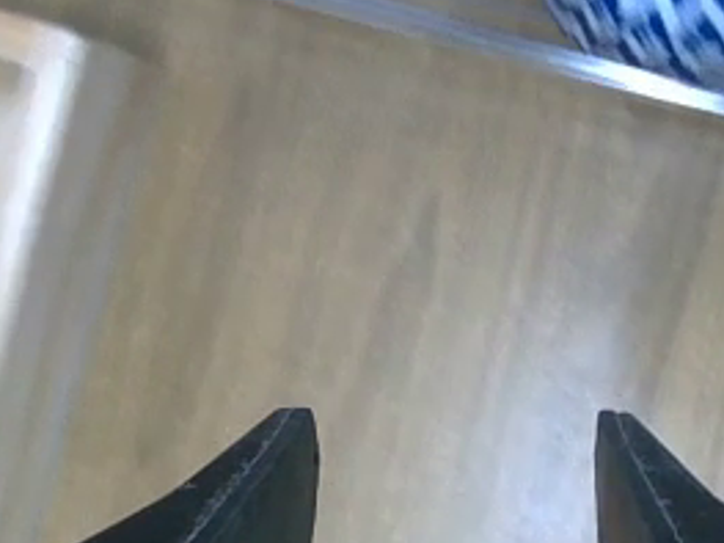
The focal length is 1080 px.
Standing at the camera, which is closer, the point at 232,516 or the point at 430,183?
the point at 232,516

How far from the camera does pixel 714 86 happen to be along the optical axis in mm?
311

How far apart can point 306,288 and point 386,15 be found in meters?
0.10

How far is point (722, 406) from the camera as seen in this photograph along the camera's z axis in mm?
350

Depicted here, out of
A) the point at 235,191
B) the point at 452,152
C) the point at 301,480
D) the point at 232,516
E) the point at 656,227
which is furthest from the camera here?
the point at 235,191

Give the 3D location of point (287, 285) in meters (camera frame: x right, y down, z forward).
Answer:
(-0.026, 0.005, 0.400)

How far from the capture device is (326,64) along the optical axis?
0.40 meters

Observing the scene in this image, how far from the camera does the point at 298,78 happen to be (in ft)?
1.31

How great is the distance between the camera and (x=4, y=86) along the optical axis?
0.43 m

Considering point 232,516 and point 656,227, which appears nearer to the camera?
point 232,516

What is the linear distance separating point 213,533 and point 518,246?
28.2 cm

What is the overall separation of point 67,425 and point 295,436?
0.32 meters

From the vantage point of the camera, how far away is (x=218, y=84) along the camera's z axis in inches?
16.11

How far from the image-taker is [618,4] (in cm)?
29.9

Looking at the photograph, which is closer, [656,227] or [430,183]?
[656,227]

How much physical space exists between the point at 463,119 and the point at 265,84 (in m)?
0.08

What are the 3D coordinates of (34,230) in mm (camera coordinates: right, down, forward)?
(-108, -14, 376)

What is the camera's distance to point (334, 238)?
0.39 meters

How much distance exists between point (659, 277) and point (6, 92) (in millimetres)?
256

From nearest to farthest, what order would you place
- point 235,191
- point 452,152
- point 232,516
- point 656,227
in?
point 232,516 < point 656,227 < point 452,152 < point 235,191

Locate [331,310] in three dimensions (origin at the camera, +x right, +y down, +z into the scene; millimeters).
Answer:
(-10, 14, 394)

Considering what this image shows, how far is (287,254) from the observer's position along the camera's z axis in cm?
40.0

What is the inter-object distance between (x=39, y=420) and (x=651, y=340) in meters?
0.22
